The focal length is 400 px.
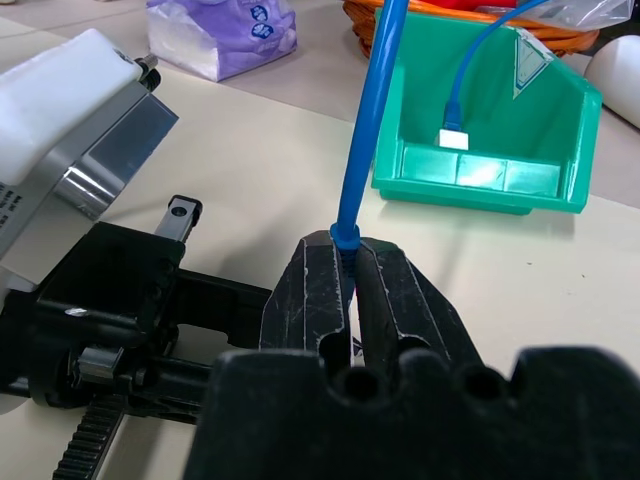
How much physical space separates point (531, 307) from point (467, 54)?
0.192 m

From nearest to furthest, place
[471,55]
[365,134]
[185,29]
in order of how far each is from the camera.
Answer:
[365,134] < [471,55] < [185,29]

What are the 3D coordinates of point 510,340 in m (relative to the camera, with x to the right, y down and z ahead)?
(0.091, 0.047, 0.183)

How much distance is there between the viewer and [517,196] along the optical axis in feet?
0.707

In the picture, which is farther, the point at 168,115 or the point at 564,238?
the point at 564,238

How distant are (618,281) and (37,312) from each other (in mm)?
269

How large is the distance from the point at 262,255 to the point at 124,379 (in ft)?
0.332

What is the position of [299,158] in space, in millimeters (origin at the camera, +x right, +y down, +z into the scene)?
(-11, -57, 276)

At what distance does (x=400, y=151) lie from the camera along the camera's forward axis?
211mm

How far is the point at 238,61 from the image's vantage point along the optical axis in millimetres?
353

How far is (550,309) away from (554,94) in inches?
5.15

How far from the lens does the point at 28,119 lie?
75mm

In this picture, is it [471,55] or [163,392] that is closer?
[163,392]

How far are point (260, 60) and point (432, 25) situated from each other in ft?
0.528

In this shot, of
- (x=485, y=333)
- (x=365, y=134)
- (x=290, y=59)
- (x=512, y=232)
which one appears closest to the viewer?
(x=365, y=134)

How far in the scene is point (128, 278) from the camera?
0.120m

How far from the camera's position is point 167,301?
0.130m

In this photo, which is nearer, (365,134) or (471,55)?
(365,134)

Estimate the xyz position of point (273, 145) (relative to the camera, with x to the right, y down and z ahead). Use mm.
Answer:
(-30, -68, 284)

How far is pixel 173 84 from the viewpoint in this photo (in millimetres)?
337

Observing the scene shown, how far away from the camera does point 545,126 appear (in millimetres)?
240

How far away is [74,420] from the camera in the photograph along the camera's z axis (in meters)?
0.137

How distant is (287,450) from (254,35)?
380 mm
